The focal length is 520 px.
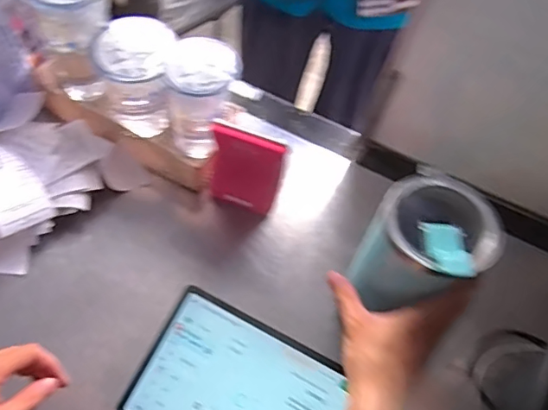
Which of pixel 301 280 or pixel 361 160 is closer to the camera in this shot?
pixel 301 280

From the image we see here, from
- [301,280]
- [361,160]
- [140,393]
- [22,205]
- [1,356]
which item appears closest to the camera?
[1,356]

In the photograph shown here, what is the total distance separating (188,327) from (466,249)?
295 mm

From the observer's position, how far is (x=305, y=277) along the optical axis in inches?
26.93

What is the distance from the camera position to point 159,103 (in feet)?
2.38

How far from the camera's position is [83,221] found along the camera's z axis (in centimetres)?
65.4

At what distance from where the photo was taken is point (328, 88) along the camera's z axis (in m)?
1.31

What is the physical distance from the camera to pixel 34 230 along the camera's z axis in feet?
2.04

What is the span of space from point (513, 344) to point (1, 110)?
72.5 centimetres

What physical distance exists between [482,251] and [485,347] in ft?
0.77

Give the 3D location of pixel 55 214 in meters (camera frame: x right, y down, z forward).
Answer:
(-0.284, 0.012, 0.634)

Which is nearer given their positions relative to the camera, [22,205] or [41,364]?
[41,364]

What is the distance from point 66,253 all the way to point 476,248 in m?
0.47

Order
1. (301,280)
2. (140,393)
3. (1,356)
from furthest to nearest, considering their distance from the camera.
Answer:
(301,280)
(140,393)
(1,356)

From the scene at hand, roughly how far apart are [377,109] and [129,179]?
373mm

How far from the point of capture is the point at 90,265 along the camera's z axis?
24.88 inches

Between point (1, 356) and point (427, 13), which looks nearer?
point (1, 356)

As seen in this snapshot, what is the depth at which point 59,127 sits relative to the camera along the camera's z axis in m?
0.68

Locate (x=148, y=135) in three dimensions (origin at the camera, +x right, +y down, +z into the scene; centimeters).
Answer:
(-19.1, -10.5, 75.7)

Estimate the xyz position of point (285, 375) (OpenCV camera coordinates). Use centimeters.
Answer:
(0.9, 18.5, 57.0)

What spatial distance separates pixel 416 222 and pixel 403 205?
1.9cm

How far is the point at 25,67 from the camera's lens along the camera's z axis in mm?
701

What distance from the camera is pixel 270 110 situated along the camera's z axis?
872mm
